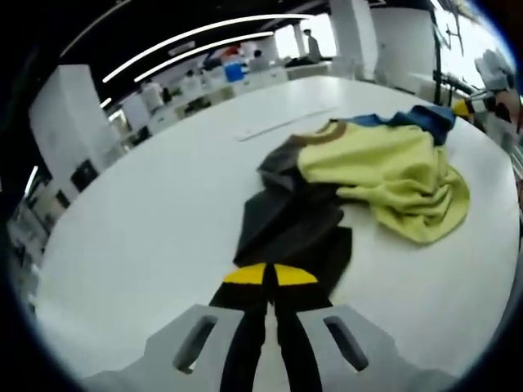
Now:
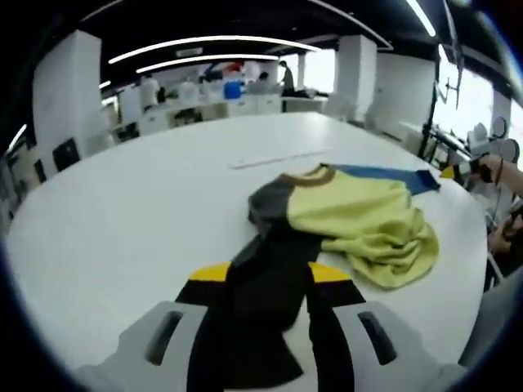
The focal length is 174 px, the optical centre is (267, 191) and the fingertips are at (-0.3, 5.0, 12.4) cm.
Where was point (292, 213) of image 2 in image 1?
[307, 171]
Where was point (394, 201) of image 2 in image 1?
[413, 144]
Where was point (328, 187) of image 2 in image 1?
[340, 140]
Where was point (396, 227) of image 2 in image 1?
[421, 171]
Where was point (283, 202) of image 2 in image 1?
[296, 162]
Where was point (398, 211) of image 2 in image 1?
[420, 154]
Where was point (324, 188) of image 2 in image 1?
[337, 142]
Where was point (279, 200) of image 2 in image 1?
[292, 161]
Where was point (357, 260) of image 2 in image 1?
[382, 211]
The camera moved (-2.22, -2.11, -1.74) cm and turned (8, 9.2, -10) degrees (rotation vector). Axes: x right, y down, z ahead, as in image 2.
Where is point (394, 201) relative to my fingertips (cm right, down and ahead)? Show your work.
Match in image 1: (413, 144)
Lens distortion: too large to triangulate
Estimated depth: about 20.6 cm
Right of the camera: about 18.6 cm
Down from the camera: about 1.4 cm
Offset = (right, down, depth) - fingertips = (18.6, 1.4, 20.6) - (-0.3, 5.0, 12.4) = (18.9, -3.6, 8.2) cm
Between the fingers? no
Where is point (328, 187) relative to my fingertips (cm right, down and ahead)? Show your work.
Match in image 1: (340, 140)
Lens distortion: too large to triangulate
Estimated depth: about 31.9 cm
Right of the camera: about 11.5 cm
Down from the camera: about -0.9 cm
Offset = (right, down, depth) - fingertips = (11.5, -0.9, 31.9) - (-0.3, 5.0, 12.4) = (11.8, -5.9, 19.5) cm
Between the fingers? no
